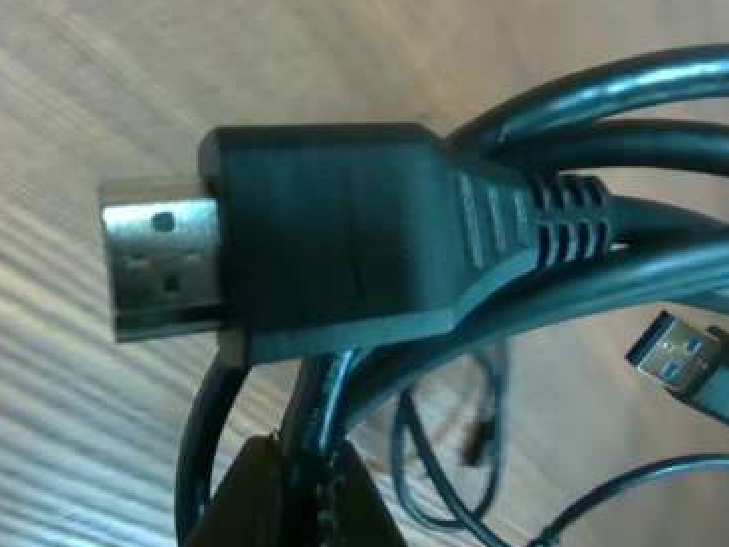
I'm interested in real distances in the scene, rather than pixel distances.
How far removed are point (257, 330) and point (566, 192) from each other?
48mm

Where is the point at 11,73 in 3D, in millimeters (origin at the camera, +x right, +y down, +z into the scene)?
(-92, -52, 159)

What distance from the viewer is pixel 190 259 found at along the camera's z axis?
0.221ft

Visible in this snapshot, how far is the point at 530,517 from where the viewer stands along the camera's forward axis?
44.6 cm

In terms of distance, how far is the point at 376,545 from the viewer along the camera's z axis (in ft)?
0.214

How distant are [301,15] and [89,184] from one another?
8.9 centimetres

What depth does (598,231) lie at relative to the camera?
93 mm

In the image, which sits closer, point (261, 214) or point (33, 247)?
point (261, 214)

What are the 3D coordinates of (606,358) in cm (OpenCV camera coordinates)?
(15.6, 5.4, 44.4)

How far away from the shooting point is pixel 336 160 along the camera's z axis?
0.074 metres

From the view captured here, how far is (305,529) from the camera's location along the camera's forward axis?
8.3 cm

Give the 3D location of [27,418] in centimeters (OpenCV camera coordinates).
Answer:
(-10.3, 4.4, 19.3)

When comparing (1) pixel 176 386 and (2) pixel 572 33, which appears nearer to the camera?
(1) pixel 176 386

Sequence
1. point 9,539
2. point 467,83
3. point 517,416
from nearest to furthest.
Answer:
point 9,539
point 467,83
point 517,416

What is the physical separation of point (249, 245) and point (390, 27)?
19.2 centimetres

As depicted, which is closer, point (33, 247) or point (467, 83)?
point (33, 247)

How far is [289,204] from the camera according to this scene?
7.1 centimetres

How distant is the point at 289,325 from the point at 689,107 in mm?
343

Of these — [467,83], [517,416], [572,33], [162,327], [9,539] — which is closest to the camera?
[162,327]

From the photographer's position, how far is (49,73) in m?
0.166

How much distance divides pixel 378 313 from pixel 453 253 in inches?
0.49

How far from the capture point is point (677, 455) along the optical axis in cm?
59.4

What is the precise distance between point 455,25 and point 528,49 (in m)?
0.050
